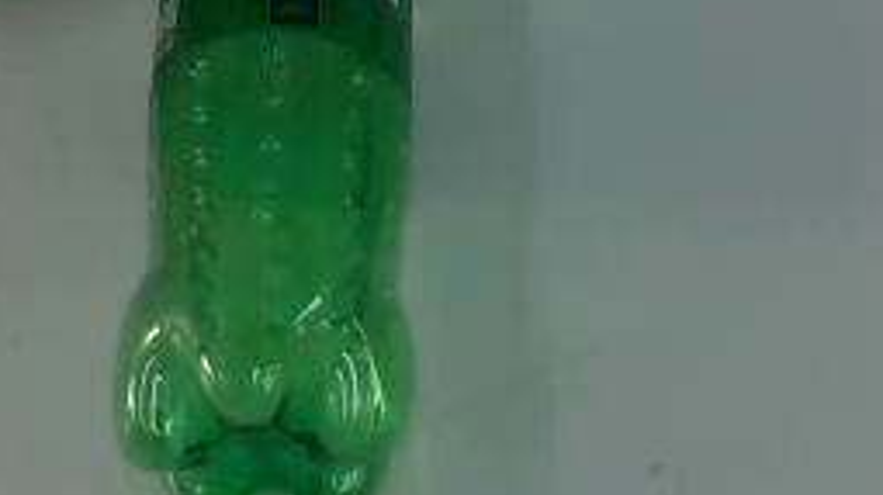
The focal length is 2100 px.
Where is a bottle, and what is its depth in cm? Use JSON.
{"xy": [264, 337], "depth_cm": 42.6}
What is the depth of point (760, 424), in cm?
47.2
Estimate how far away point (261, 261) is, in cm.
43.6
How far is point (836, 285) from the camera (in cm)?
49.7
